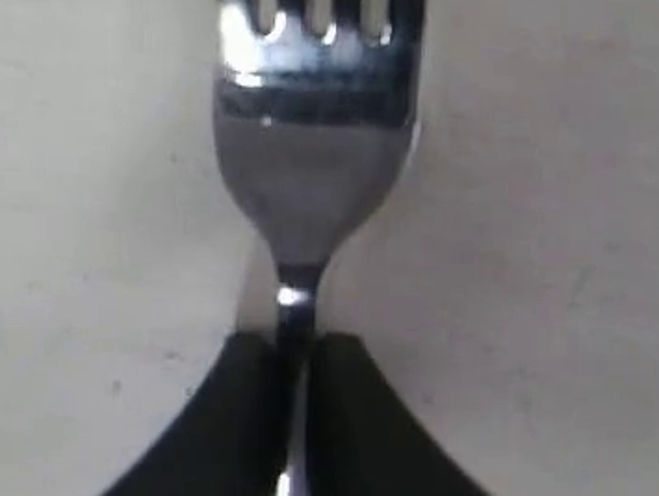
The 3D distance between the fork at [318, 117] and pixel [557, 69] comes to 0.031 m.
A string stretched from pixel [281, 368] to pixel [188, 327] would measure 0.015 m.
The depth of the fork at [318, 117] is 0.103 m.
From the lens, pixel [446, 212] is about 0.120 m away.
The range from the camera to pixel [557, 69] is 0.113 m.
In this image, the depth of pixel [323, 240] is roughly 0.110 m.
